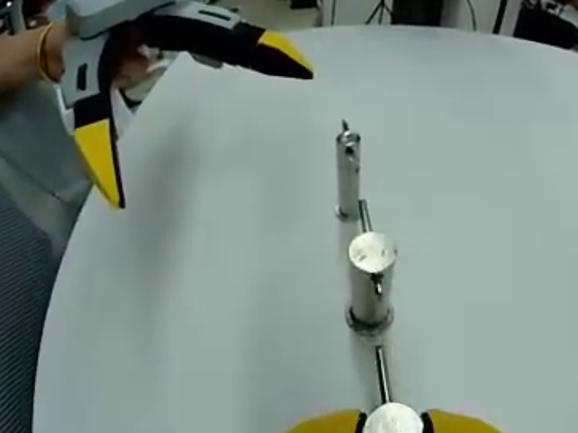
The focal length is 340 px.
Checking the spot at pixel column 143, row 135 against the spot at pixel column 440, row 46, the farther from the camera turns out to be the spot at pixel column 440, row 46.
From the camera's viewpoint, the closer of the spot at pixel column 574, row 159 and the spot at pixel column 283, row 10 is the spot at pixel column 574, row 159.
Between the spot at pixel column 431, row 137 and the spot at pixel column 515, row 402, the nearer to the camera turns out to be the spot at pixel column 515, row 402.
